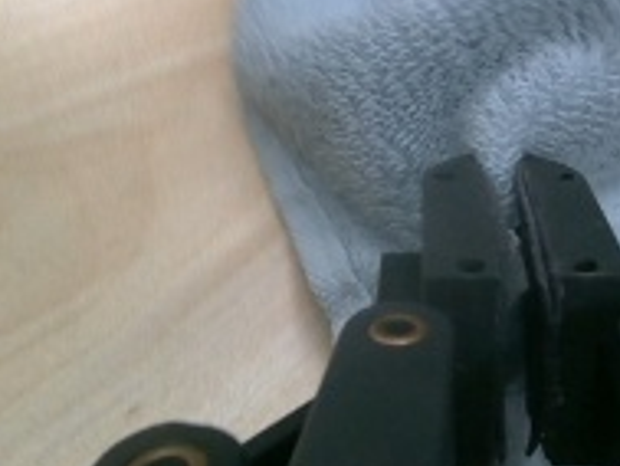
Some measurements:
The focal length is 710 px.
> How far do you reckon the spot at pixel x=8, y=83 is from the spot at pixel x=470, y=329?
(a) 11.0 centimeters (b) 36.0 centimeters (c) 16.4 centimeters (d) 24.3 centimeters
(a)
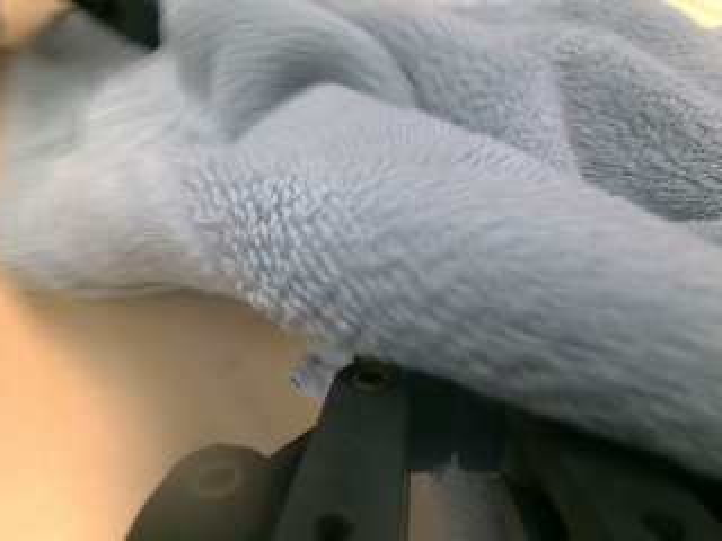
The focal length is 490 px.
> How far do you reckon the spot at pixel x=558, y=95 is from the spot at pixel x=328, y=424?
(a) 7.4 centimeters (b) 15.6 centimeters
(b)
